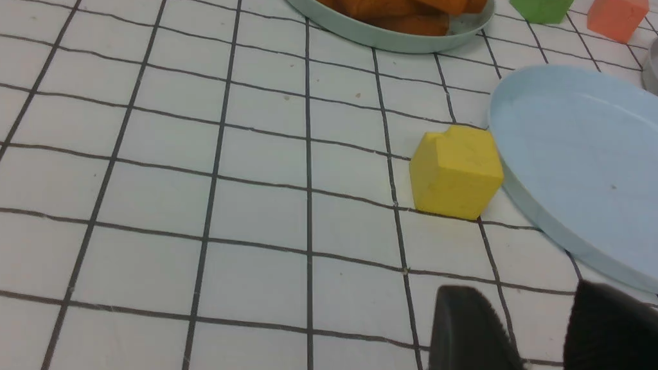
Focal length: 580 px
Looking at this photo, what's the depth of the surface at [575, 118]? ~43.5 cm
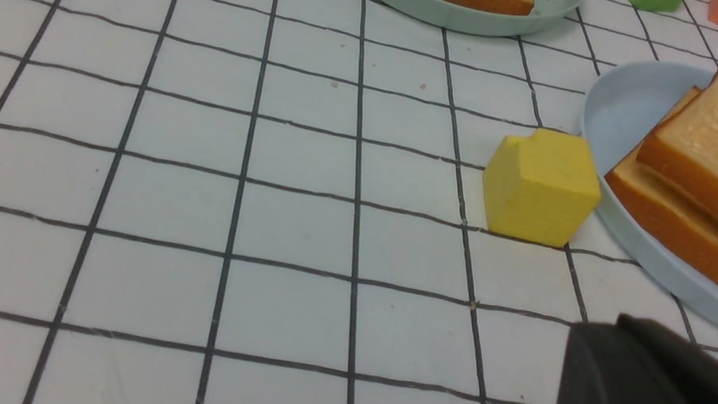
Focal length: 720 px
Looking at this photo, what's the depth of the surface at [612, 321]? ~31.8 cm
